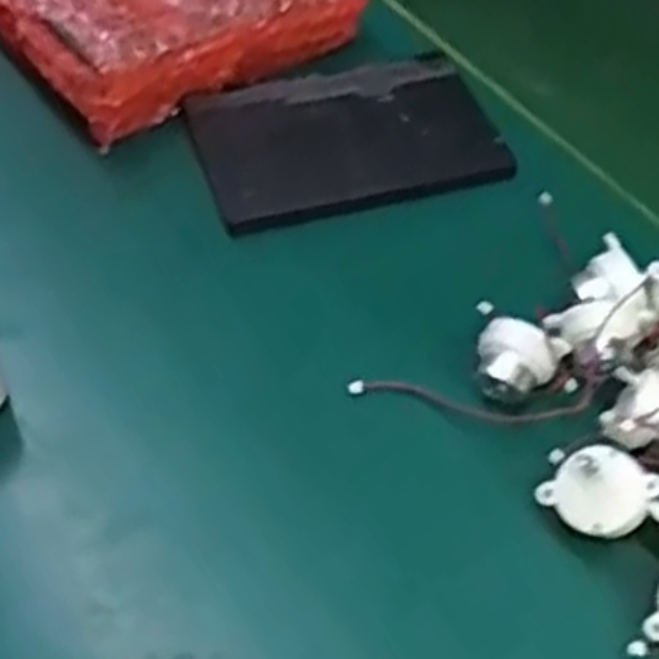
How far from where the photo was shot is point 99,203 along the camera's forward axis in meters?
0.545

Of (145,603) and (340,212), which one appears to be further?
(340,212)

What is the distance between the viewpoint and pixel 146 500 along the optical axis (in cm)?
43.9

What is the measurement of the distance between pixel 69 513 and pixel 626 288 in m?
0.250

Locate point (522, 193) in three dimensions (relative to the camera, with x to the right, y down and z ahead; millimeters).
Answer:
(94, -67, 548)

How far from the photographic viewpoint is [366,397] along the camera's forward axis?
0.471 metres

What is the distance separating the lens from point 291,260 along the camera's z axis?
0.516m

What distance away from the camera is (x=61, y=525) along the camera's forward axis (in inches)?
17.29

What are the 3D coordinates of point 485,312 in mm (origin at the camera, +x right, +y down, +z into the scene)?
(66, -7, 475)

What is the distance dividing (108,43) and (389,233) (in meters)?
0.168

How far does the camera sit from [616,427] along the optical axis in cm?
43.6

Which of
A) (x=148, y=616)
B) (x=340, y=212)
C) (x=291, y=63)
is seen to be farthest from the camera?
(x=291, y=63)

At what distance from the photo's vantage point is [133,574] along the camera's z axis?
0.418 m

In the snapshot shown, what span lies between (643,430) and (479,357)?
0.236 feet

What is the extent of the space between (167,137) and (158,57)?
42 mm

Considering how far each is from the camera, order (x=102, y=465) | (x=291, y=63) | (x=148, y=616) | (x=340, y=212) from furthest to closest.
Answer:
(x=291, y=63)
(x=340, y=212)
(x=102, y=465)
(x=148, y=616)

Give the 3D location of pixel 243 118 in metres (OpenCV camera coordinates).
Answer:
(-0.044, -0.107, 0.562)

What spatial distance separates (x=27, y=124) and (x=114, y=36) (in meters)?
0.070

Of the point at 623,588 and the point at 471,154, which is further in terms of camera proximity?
the point at 471,154

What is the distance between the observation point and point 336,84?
1.930 feet

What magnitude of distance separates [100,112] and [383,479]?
0.239m

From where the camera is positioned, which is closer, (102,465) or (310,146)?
(102,465)

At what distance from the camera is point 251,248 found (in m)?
0.522
